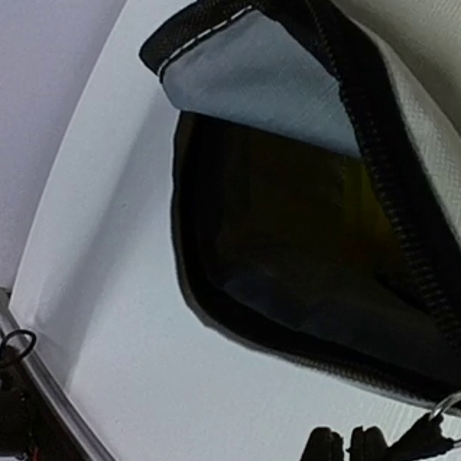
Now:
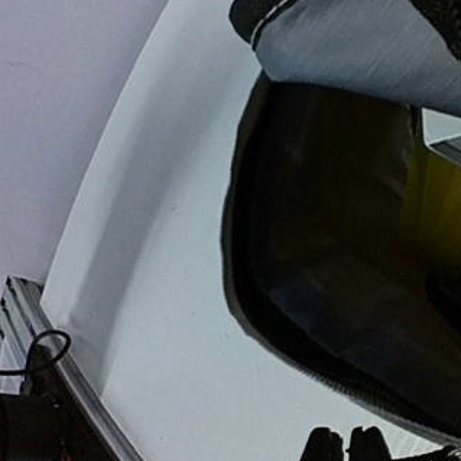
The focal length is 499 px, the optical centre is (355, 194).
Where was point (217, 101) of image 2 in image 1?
[160, 109]
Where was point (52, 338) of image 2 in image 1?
[19, 338]
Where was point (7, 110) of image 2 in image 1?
out of view
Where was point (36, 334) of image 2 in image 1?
[5, 335]
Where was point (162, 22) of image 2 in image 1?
[113, 37]
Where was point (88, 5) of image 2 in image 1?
[45, 24]
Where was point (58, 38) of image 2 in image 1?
[17, 56]
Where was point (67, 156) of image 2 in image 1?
[29, 168]
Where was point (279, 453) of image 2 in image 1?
[219, 426]
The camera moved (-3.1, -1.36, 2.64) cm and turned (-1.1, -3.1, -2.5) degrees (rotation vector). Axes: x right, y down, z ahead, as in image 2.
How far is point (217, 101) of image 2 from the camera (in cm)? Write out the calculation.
In image 1: (160, 109)
Lens distortion: too large to triangulate
Estimated depth ≈ 37.4 cm
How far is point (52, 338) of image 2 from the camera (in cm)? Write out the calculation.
In image 1: (19, 338)
Lens distortion: too large to triangulate
Estimated depth ≈ 41.0 cm
